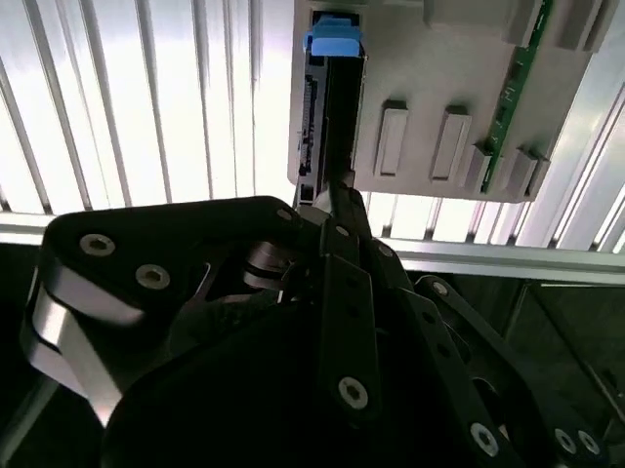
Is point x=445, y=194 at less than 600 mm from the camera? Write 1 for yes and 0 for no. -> 1
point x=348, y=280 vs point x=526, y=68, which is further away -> Point x=526, y=68 is farther.
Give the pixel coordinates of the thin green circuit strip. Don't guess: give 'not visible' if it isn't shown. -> x=512, y=88
